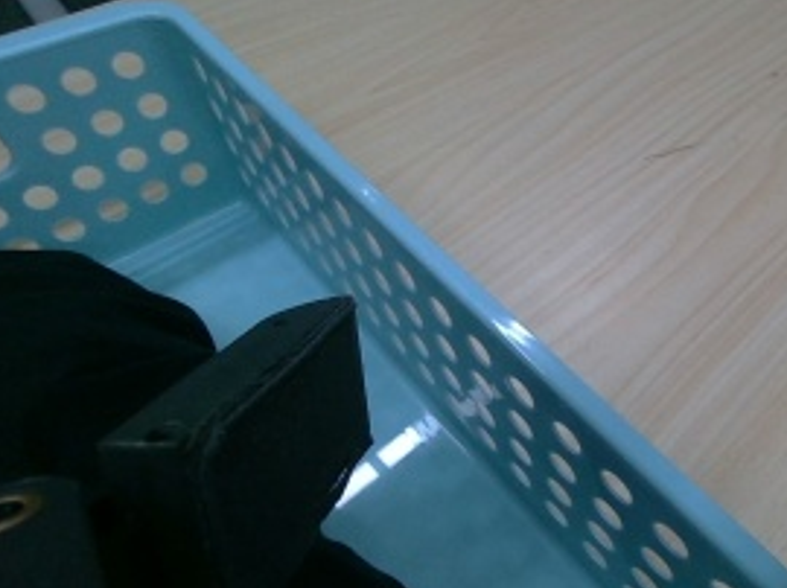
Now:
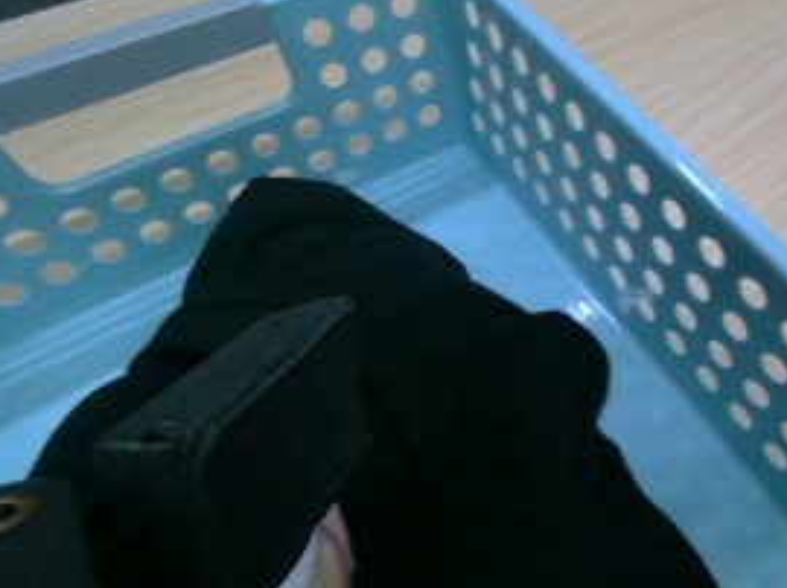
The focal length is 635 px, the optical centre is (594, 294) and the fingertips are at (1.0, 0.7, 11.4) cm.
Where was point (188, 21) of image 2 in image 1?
out of view
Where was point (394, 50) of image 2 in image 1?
[130, 111]
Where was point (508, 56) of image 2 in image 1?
[236, 112]
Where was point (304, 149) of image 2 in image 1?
[42, 219]
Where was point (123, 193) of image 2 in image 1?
out of view
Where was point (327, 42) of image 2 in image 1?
[43, 108]
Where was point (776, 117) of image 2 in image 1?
[566, 143]
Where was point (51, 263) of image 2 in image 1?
out of view
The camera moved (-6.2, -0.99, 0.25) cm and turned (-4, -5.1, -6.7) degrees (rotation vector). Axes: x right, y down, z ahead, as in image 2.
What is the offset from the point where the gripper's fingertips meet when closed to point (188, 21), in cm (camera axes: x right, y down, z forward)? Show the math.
Match in image 1: out of view, so can't triangulate
Depth ≈ 18.4 cm
Right of the camera ≈ -11.9 cm
Down from the camera ≈ -8.0 cm
From the fingertips = (right, down, depth) − fingertips = (-11.9, -8.0, 18.4) − (1.0, 0.7, 11.4) = (-12.9, -8.7, 7.0) cm
Between the fingers? no
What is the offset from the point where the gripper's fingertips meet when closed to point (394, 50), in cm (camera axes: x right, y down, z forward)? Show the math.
Match in image 1: (130, 111)
Lens distortion: small
Without the rotation = (130, 111) rotated by (4, 5.1, 6.7) degrees = (227, 25)
Shift in x = 227 − 394 = -167 px
Pixels from centre = 227 − 594 = -367 px
Depth = (focal length × move right − pixels from centre × move ahead) / shift = (635 × (-6.2) − (-367) × 0.25) / (-167) = (-3937 − (-91.75)) / (-167) = -3845.25 / (-167) = 23.0 cm
Right of the camera = (x − centre x) × depth / focal length = (394 − 594) × 23.0 / 635 = -7.2 cm
Down from the camera = (y − centre y) × depth / focal length = (50 − 294) × 23.0 / 635 = -8.8 cm
From the fingertips = (right, down, depth) − fingertips = (-7.2, -8.8, 23.0) − (1.0, 0.7, 11.4) = (-8.2, -9.5, 11.6) cm
Between the fingers? no
